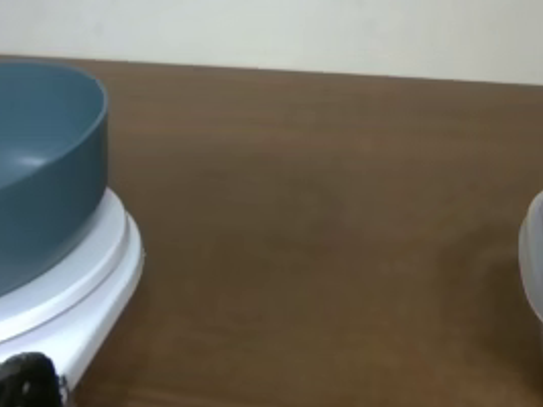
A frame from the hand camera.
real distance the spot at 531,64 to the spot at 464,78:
0.063 metres
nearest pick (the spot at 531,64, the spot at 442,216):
The spot at 442,216
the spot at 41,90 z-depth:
0.399 metres
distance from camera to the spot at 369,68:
0.617 metres
